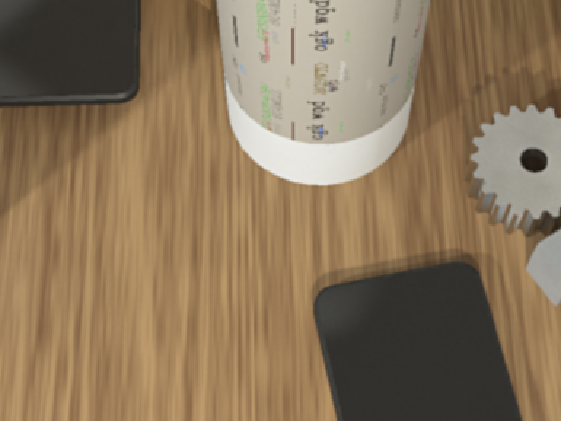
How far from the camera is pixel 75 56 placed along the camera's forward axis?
1.836ft

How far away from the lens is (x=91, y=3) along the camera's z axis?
1.877 feet

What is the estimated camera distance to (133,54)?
1.836 ft

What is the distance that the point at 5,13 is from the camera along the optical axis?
0.570 meters

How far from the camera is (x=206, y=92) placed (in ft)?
1.838

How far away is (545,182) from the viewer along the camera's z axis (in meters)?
0.514

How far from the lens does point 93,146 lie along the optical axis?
54.8 centimetres

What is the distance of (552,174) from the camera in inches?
20.31

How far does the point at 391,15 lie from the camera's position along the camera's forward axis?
0.425 m
